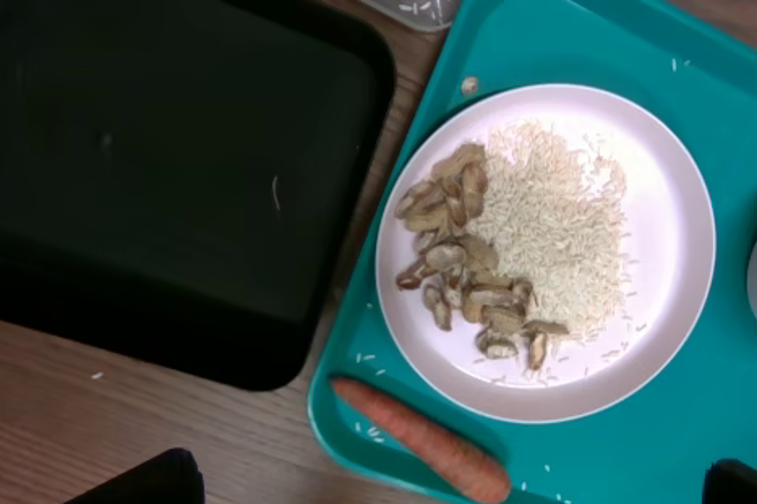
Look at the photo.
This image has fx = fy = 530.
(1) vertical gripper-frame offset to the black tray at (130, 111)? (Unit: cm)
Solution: Up 3.9cm.
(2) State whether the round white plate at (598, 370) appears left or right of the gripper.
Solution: Right.
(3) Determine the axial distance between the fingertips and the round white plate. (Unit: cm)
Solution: Roughly 19.7cm.
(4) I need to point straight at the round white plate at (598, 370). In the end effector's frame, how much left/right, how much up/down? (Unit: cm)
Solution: Right 8.9cm and down 11.1cm.
